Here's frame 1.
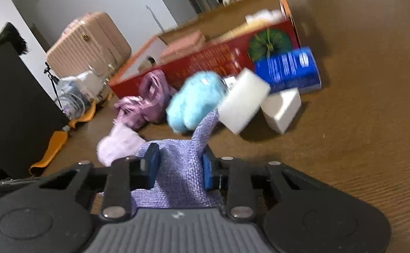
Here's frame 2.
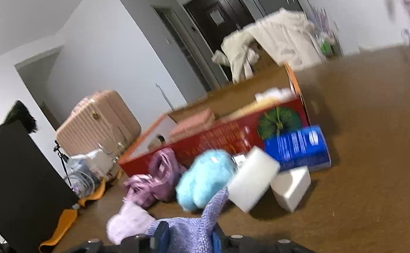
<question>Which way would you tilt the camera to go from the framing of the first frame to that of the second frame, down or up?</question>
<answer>Up.</answer>
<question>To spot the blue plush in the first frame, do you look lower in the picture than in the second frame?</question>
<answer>No.</answer>
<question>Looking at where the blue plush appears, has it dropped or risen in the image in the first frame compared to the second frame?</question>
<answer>Risen.</answer>
